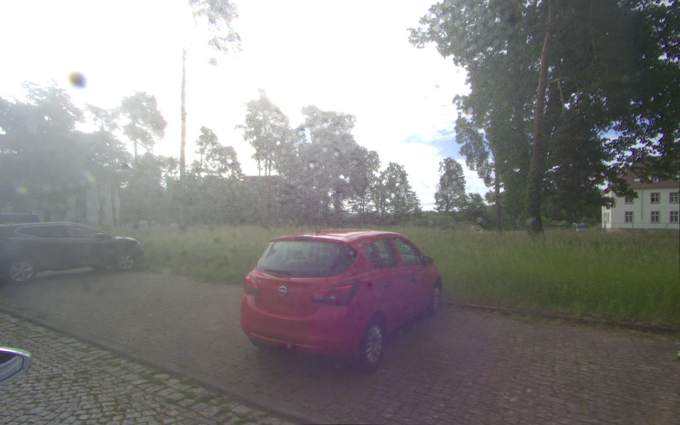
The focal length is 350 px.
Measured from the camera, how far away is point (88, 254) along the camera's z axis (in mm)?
10452

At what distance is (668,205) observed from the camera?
234ft

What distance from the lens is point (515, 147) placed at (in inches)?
972

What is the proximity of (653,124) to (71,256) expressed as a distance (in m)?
34.2

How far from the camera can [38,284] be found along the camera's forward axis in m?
8.87

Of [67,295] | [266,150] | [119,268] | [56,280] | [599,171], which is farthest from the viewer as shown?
[266,150]

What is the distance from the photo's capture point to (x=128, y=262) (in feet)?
37.7

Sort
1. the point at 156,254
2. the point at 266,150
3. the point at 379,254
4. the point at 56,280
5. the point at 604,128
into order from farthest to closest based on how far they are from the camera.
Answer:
the point at 266,150, the point at 604,128, the point at 156,254, the point at 56,280, the point at 379,254

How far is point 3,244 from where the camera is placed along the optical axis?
349 inches

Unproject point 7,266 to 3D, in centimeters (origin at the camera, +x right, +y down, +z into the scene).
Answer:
(-852, 118, 890)

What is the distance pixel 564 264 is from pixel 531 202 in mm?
17064

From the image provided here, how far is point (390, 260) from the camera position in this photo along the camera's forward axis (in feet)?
15.3

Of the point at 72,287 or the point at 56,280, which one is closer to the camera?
the point at 72,287

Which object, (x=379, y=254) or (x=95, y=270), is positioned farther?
(x=95, y=270)

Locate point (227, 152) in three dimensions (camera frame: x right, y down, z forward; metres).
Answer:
(-23.77, -13.40, 73.40)

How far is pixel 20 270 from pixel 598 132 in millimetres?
24996

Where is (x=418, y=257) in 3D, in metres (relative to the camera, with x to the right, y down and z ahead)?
(1.20, 0.57, 5.36)

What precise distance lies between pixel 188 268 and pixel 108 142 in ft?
253

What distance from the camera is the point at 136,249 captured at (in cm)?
1178

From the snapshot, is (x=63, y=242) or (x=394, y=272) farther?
(x=63, y=242)

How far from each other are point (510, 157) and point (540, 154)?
4.51 meters

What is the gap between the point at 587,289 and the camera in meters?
5.99

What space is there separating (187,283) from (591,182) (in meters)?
19.7
